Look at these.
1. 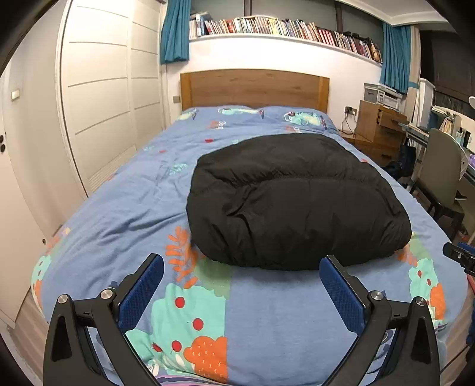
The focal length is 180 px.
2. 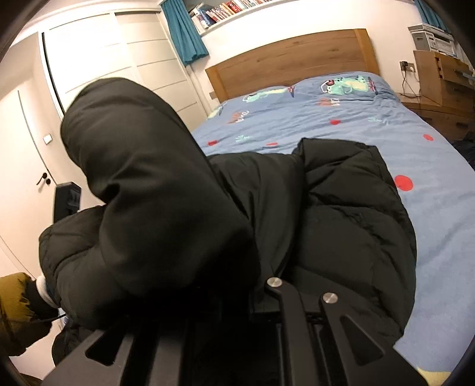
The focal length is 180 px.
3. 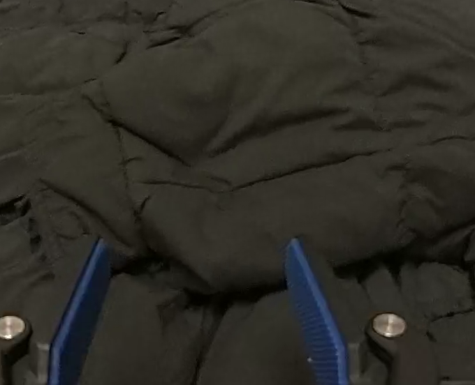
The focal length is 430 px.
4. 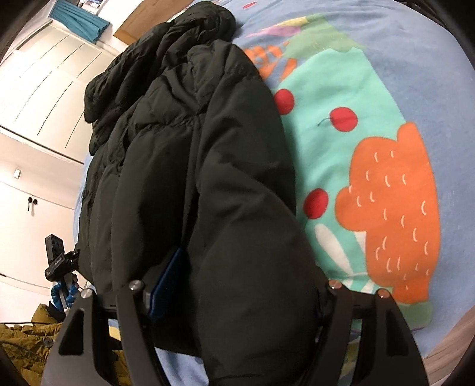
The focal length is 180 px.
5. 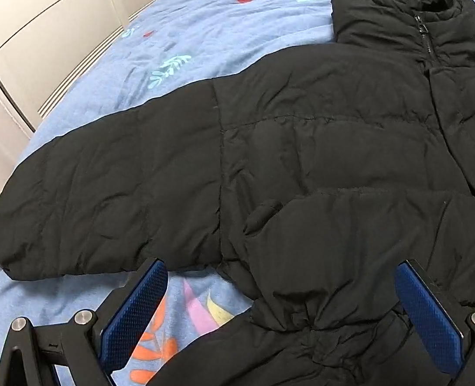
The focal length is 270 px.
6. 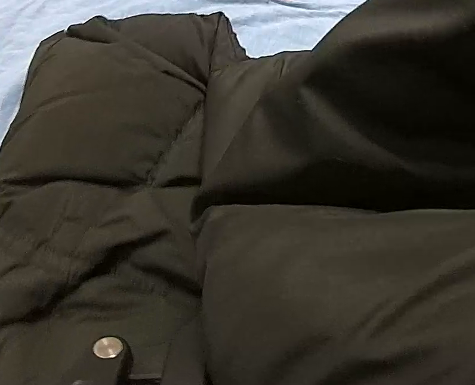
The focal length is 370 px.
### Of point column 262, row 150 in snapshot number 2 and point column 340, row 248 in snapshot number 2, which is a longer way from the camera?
Point column 262, row 150 in snapshot number 2

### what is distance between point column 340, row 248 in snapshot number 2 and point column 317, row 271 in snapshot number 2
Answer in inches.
1.1 inches

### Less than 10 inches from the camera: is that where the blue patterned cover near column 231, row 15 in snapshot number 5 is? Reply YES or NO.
NO

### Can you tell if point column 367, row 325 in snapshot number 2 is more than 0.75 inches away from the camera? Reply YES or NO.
YES

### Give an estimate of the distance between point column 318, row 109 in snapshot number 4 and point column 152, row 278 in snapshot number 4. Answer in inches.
5.8 inches

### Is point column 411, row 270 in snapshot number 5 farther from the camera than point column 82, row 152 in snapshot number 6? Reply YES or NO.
NO

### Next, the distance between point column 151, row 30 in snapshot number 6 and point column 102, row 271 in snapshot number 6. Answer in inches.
5.5 inches

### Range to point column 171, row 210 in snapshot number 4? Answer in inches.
4.6 inches

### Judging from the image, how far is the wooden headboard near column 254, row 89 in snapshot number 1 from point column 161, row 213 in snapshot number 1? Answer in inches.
65.9 inches

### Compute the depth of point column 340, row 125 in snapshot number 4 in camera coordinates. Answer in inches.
3.9 inches

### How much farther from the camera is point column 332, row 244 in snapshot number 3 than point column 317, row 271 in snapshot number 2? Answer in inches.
2.3 inches

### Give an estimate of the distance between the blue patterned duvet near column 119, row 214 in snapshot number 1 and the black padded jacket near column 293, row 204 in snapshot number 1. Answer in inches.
17.4 inches

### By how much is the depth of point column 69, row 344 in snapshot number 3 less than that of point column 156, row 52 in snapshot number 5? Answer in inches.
15.1 inches

